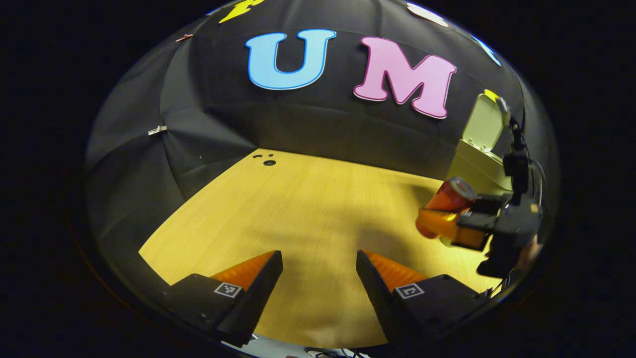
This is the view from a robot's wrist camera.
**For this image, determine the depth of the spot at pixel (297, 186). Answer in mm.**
499 mm.

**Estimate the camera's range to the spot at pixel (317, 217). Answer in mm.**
396 mm.

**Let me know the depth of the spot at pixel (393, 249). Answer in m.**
0.315 m.

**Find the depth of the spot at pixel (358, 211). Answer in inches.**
16.7 in.

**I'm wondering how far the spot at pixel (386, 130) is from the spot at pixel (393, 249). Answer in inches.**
17.5 in.

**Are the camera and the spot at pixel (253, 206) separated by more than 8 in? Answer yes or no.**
Yes.

